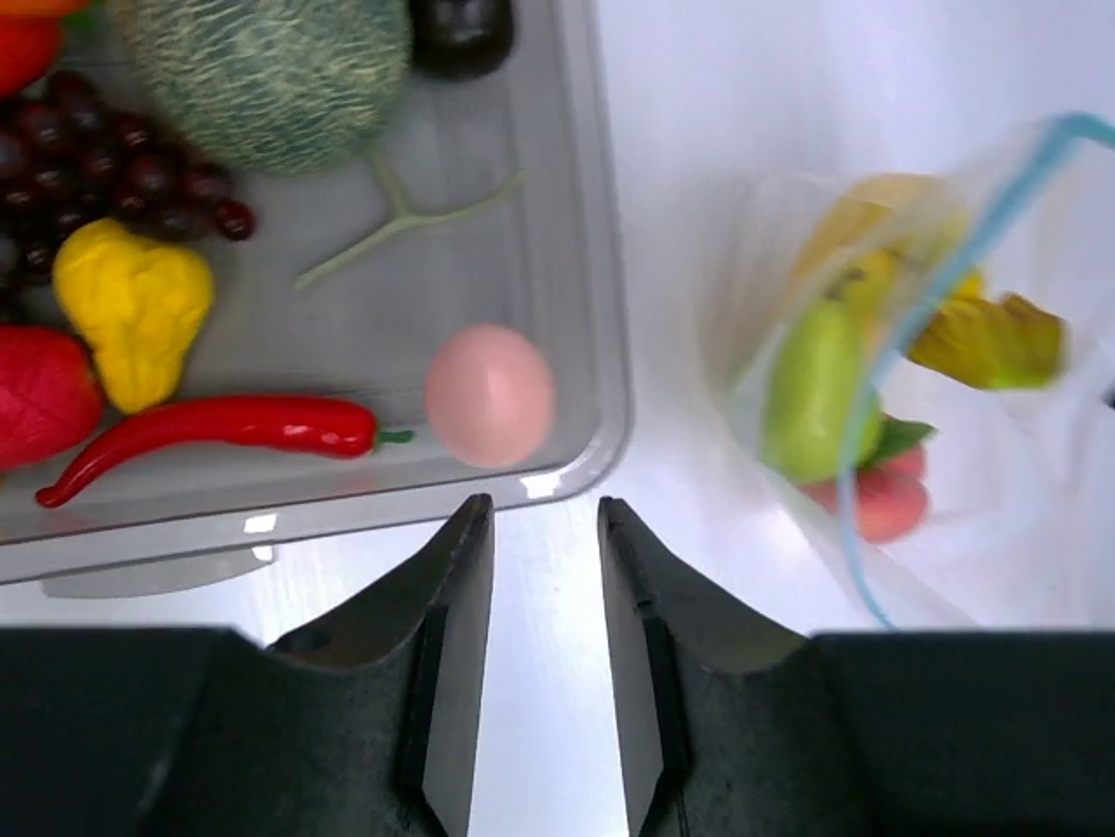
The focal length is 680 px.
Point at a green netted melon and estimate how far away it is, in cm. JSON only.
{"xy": [276, 86], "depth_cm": 26.2}
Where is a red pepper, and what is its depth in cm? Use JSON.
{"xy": [284, 422], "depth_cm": 34.0}
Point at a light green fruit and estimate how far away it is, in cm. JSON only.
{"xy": [819, 365], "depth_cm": 29.8}
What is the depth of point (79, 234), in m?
0.297
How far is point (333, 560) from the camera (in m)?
0.380
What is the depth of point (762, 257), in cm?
42.4
